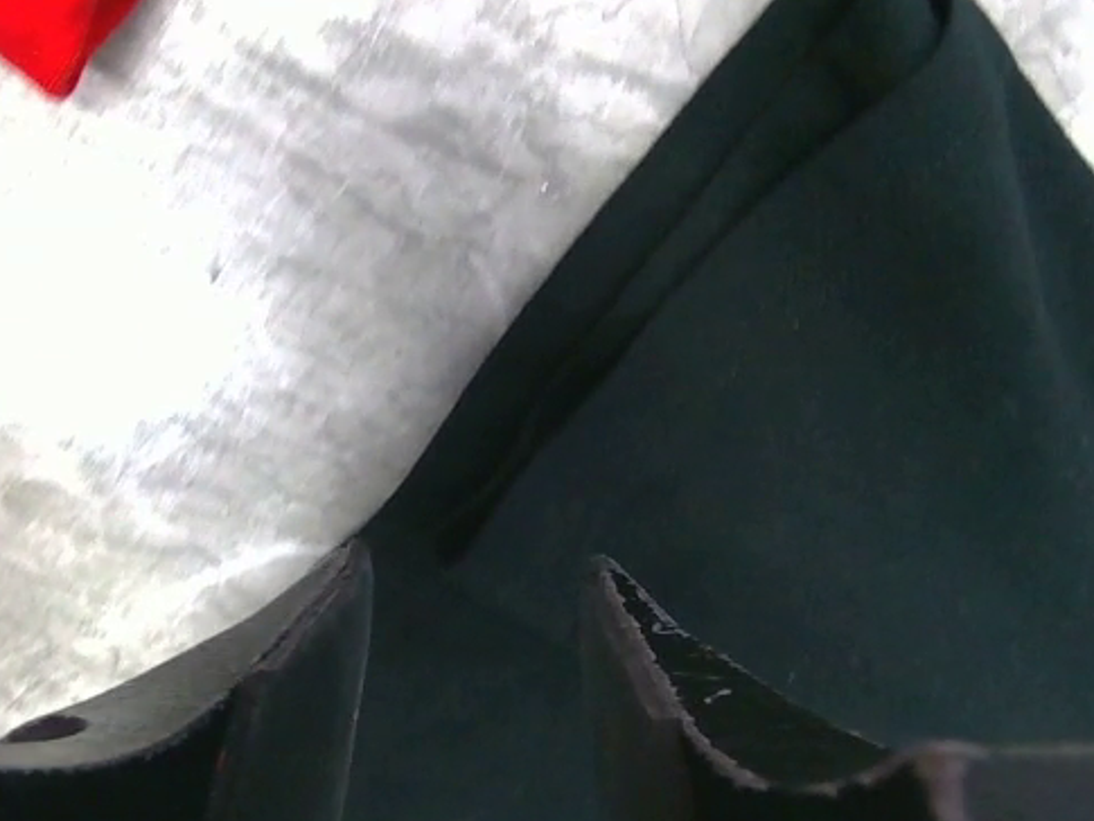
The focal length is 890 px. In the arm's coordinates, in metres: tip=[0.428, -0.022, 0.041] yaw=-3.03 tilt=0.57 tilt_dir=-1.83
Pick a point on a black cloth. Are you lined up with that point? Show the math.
Black cloth: at (865, 377)
Going straight down, the gripper lands at: (453, 519)
Gap right in the image ≈ 0.082 m
Gap up in the image ≈ 0.025 m
Image right, in the arm's axes = (cos(yaw), sin(yaw)) = (cos(-3.03), sin(-3.03)) = (-0.994, -0.111)
Image up, in the arm's axes = (-sin(yaw), cos(yaw)) = (0.111, -0.994)
Move = gap right * image right + gap up * image up = 0.082 * (-0.994, -0.111) + 0.025 * (0.111, -0.994) = (-0.079, -0.034) m
Target = tip + move = (0.428, -0.022) + (-0.079, -0.034) = (0.349, -0.056) m
Distance to move = sqrt((-0.079)^2 + (-0.034)^2) = 0.086 m
Lined up (within 0.02 m)? 0.086 >= 0.02, so no
